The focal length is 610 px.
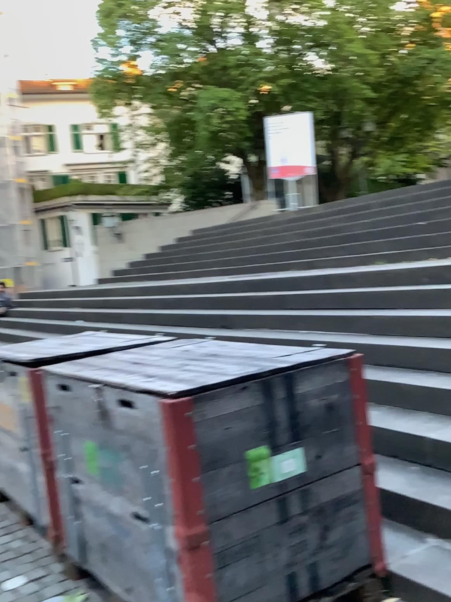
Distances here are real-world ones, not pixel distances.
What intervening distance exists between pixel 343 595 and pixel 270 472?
1.99 feet

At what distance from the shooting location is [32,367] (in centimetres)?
303

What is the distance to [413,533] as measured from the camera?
2568mm

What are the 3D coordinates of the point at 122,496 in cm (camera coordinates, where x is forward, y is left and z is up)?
(230, 39, -73)

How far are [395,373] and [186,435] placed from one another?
2158 mm

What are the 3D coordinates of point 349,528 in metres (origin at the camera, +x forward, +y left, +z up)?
(2.20, -0.45, -0.82)

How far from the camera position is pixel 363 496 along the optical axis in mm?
2243

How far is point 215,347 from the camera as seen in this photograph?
106 inches

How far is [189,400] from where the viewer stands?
1.87 meters

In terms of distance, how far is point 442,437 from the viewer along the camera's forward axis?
2.89 m

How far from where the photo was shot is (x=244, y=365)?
7.12ft

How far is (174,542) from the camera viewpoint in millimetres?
1943

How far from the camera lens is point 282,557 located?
79.7 inches

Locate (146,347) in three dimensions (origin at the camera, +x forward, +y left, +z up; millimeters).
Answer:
(2922, 379, -222)

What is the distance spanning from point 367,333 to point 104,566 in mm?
2507

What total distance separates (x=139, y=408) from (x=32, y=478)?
5.31 ft
